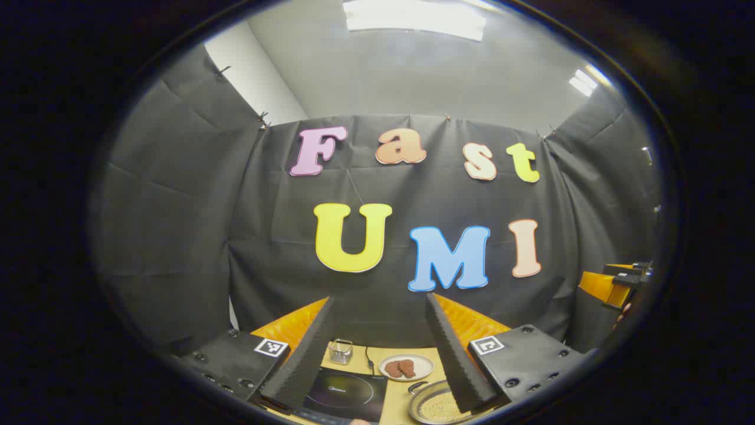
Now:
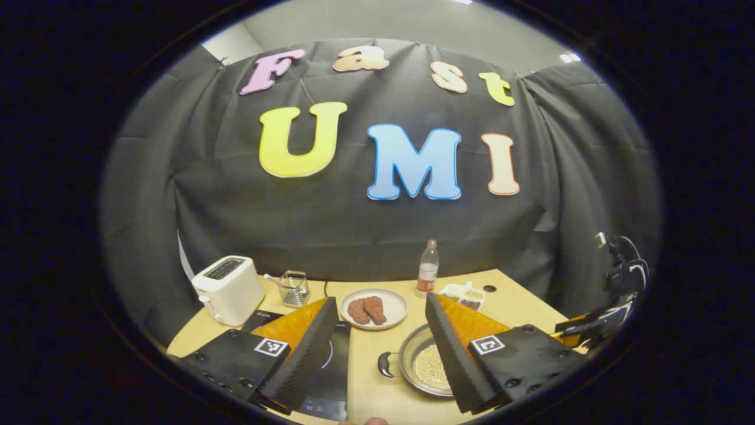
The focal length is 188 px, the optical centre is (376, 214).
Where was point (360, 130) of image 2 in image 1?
[403, 230]
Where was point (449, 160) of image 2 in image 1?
[479, 255]
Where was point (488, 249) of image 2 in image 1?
[509, 321]
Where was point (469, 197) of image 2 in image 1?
[495, 283]
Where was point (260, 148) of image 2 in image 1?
[316, 241]
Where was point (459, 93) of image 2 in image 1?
[489, 181]
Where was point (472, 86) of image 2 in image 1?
[501, 167]
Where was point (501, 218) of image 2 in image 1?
[523, 295]
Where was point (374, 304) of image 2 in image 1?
[406, 365]
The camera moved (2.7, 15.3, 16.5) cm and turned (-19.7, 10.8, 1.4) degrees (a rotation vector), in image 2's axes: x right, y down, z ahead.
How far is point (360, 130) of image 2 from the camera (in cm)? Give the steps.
In image 1: (403, 230)
Lens distortion: too large to triangulate
Estimated depth ≈ 62.5 cm
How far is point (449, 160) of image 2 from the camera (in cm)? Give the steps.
In image 1: (479, 255)
Lens distortion: too large to triangulate
Estimated depth ≈ 67.3 cm
